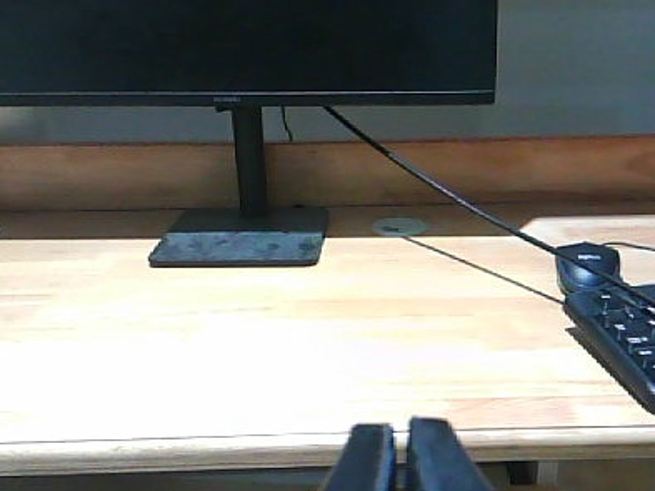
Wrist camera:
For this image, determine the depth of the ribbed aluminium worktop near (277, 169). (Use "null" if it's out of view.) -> null
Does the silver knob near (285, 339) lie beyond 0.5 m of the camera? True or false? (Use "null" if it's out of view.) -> null
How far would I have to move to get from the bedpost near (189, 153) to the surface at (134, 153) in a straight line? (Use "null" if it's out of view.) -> null
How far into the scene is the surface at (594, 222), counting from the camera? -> about 0.938 m
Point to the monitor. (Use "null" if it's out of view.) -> (212, 4)
